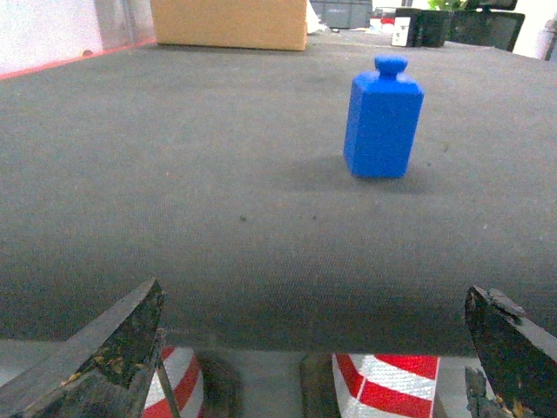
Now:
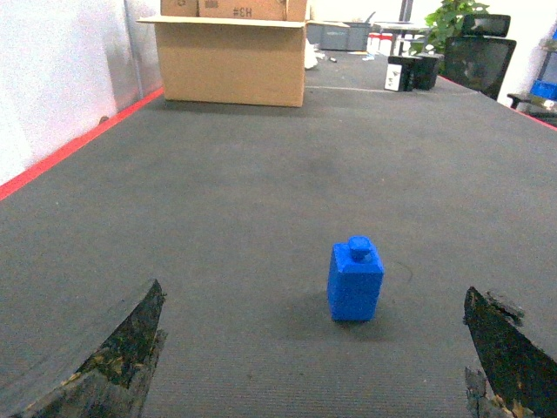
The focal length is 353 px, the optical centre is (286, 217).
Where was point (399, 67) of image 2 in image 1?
[407, 20]
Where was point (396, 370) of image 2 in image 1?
[443, 217]
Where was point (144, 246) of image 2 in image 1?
[116, 122]
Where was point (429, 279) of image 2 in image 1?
[469, 150]
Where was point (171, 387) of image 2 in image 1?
[132, 226]
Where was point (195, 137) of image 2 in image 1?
[187, 63]
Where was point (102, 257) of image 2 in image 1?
[63, 129]
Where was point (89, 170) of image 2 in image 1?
[63, 78]
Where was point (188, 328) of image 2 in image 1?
[163, 179]
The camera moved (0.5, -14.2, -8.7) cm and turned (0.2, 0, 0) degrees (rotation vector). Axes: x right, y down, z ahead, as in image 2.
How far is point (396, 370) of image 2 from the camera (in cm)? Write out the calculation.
Match in image 1: (443, 217)
Lens distortion: small
With the camera's turn undone = (443, 217) rotated by (-0.2, 0, 0) degrees = (443, 218)
Shift in y = 218 − 370 = -152 px
Pixels from centre = 218 − 217 = 1 px
Depth = (focal length × move down − pixels from centre × move ahead) ÷ shift = (353 × (-14.2) − 1 × (-8.7)) ÷ (-152) = (-5012.6 − (-8.7)) ÷ (-152) = -5003.9 ÷ (-152) = 32.9 cm
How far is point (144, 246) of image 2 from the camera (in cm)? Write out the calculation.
Match in image 1: (116, 122)
Lens distortion: small
With the camera's turn undone = (116, 122) rotated by (-0.2, 0, 0) degrees = (116, 123)
Shift in y = 123 − 246 = -123 px
Pixels from centre = 123 − 217 = -94 px
Depth = (focal length × move down − pixels from centre × move ahead) ÷ shift = (353 × (-14.2) − (-94) × (-8.7)) ÷ (-123) = (-5012.6 − 817.8) ÷ (-123) = -5830.4 ÷ (-123) = 47.4 cm
